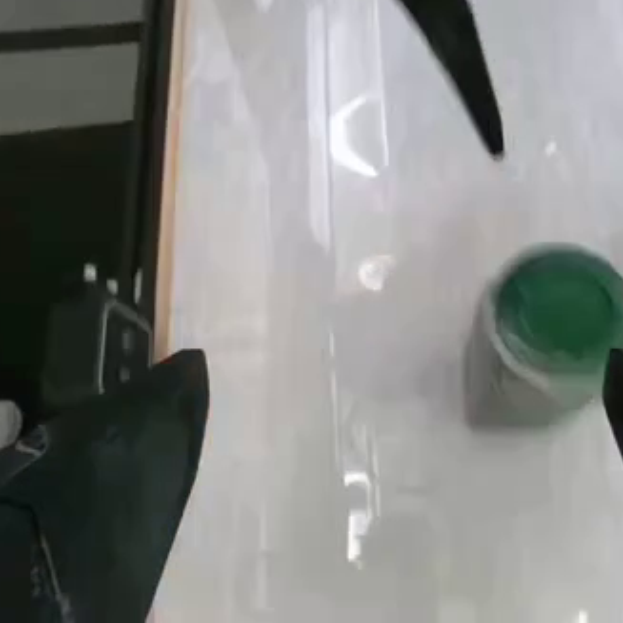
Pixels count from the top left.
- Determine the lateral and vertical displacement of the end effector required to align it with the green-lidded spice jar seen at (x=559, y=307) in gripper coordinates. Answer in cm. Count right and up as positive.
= 5.0, -2.0
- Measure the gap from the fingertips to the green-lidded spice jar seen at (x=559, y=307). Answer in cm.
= 9.9
